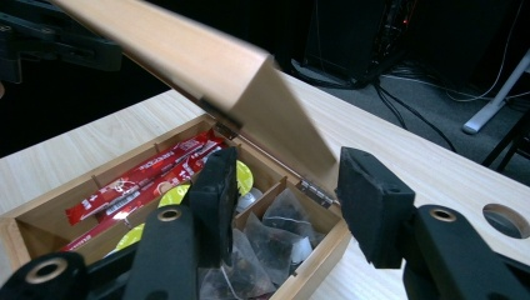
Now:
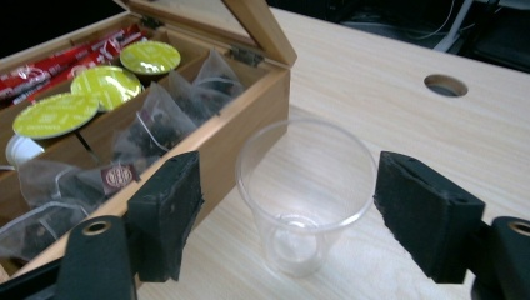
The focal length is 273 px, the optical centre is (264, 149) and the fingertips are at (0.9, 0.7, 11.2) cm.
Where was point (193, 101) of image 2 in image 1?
[265, 243]
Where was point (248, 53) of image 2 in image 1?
[316, 189]
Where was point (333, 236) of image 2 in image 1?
out of view
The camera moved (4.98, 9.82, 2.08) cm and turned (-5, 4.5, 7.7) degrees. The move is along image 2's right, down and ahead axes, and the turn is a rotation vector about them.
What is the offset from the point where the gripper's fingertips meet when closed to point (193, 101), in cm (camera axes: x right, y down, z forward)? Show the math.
In image 1: (265, 243)
Lens distortion: small
Without the rotation = (265, 243) rotated by (5, -4.5, -7.7) degrees = (255, 218)
Shift in y = 218 - 101 = 117 px
Pixels from centre = 218 - 149 = 69 px
Depth = (focal length * move down - pixels from centre * move ahead) / shift = (273 * 9.82 - 69 * 2.08) / 117 = (2680.86 - 143.52) / 117 = 2537.34 / 117 = 21.7 cm
Right of the camera = (x - centre x) * depth / focal length = (193 - 264) * 21.7 / 273 = -5.6 cm
Down from the camera = (y - centre y) * depth / focal length = (101 - 149) * 21.7 / 273 = -3.8 cm
From the fingertips = (right, down, depth) - fingertips = (-5.6, -3.8, 21.7) - (0.9, 0.7, 11.2) = (-6.5, -4.5, 10.5) cm
Between the fingers? no
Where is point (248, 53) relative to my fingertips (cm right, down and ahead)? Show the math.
In image 1: (316, 189)
Lens distortion: small
Without the rotation = (316, 189) rotated by (5, -4.5, -7.7) degrees = (297, 159)
Shift in y = 159 - 53 = 106 px
Pixels from centre = 159 - 149 = 10 px
Depth = (focal length * move down - pixels from centre * move ahead) / shift = (273 * 9.82 - 10 * 2.08) / 106 = (2680.86 - 20.8) / 106 = 2660.06 / 106 = 25.1 cm
Right of the camera = (x - centre x) * depth / focal length = (248 - 264) * 25.1 / 273 = -1.5 cm
Down from the camera = (y - centre y) * depth / focal length = (53 - 149) * 25.1 / 273 = -8.8 cm
From the fingertips = (right, down, depth) - fingertips = (-1.5, -8.8, 25.1) - (0.9, 0.7, 11.2) = (-2.4, -9.5, 13.9) cm
Between the fingers? no
